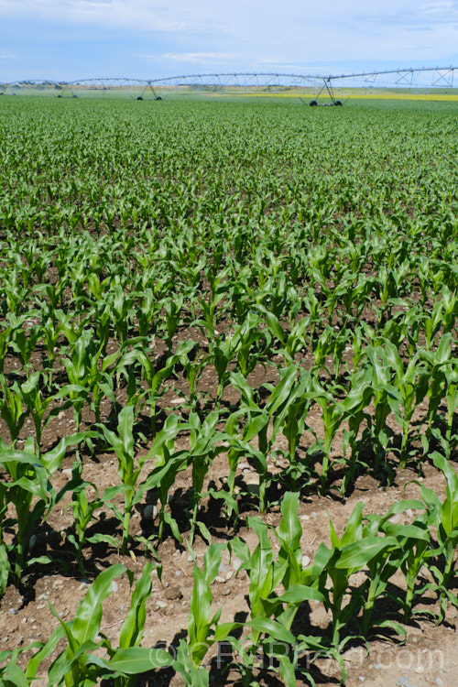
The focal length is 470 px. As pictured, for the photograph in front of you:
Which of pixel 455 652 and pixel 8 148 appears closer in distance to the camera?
pixel 455 652

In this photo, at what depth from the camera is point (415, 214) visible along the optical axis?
28.1ft

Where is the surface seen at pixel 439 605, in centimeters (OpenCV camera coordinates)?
(102, 127, 230)

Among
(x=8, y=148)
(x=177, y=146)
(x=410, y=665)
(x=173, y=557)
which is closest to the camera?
(x=410, y=665)

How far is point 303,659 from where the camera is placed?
2.05 metres

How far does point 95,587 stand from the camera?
1.79 metres

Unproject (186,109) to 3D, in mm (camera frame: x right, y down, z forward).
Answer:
(-4036, -22178, 45000)

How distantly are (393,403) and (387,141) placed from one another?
21120 mm

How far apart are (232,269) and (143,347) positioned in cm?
247

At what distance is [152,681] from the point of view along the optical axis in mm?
1968

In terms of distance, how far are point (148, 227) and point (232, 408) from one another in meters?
5.73

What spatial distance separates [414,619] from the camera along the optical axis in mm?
2234

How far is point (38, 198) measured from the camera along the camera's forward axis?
10.5 meters

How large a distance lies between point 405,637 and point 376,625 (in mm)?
124

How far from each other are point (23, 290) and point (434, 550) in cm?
428

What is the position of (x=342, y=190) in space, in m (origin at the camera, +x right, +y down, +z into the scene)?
(2.54, -3.42, 10.65)

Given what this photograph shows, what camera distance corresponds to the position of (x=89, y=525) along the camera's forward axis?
9.02 feet

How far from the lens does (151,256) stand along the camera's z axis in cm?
618

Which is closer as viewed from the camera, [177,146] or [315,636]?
[315,636]

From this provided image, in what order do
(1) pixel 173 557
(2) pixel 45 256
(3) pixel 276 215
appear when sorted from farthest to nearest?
(3) pixel 276 215, (2) pixel 45 256, (1) pixel 173 557

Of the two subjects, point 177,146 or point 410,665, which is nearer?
point 410,665

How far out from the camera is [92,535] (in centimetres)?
268

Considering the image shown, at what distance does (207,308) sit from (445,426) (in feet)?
8.03
